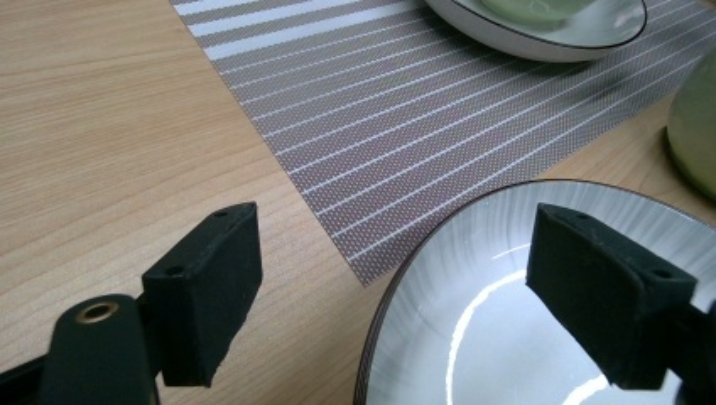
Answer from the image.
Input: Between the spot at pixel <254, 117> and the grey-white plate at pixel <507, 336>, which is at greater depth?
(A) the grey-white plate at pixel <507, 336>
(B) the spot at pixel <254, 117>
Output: B
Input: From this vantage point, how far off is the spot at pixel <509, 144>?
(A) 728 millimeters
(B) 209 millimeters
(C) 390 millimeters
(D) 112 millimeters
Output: B
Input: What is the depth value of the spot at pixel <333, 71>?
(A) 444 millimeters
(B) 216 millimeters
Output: B
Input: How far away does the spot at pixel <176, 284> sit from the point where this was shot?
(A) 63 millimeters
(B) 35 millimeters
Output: A
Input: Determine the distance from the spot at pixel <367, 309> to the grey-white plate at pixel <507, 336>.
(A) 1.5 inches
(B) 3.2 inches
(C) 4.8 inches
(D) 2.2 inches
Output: D
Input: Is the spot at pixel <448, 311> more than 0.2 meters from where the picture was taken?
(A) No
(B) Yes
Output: A
